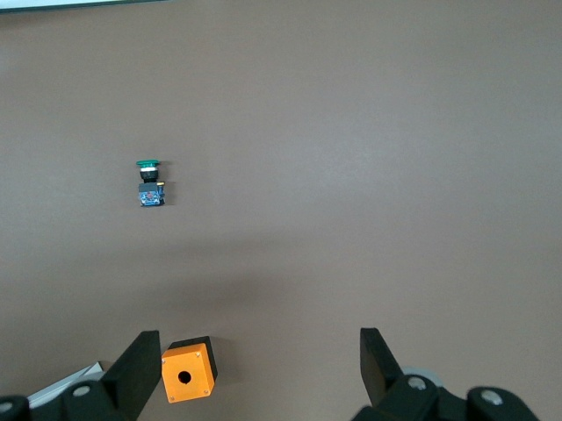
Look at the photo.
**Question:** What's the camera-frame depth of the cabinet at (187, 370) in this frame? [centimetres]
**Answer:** Somewhere near 55.6 centimetres.

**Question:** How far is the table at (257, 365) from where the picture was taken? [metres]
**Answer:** The depth is 0.621 metres.

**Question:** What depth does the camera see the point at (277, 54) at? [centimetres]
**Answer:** Its depth is about 58.8 centimetres.

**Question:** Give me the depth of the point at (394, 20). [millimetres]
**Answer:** I'd say 580 millimetres.

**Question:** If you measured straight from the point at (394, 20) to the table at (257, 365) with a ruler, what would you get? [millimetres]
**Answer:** Best guess: 658 millimetres.

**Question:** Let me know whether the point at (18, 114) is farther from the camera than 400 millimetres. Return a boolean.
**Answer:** true

